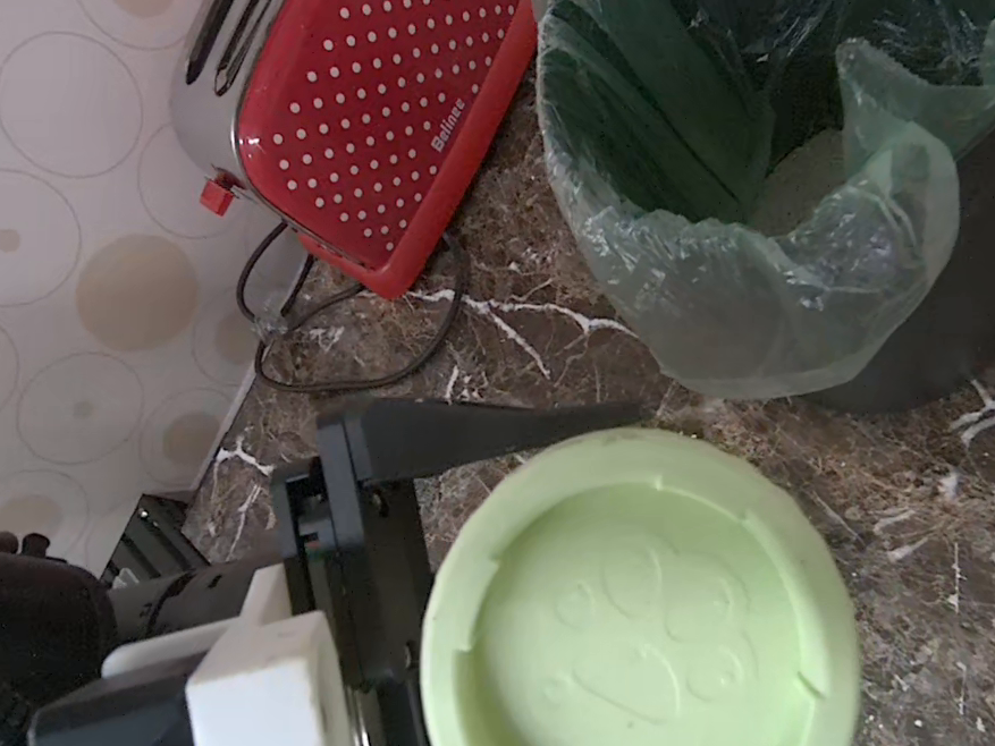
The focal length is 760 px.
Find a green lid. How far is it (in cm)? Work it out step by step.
Pixel: (637, 626)
Opposite edges: (422, 670), (858, 670)
Size in pixels = 858 − 422 = 436 px
Actual size ≈ 7.6 cm
Depth = focal length × actual size / size in pixels = 760 × 7.6 / 436 = 13.2 cm
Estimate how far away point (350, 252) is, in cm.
60.9
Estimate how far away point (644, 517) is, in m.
0.138
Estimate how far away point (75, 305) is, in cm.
66.1
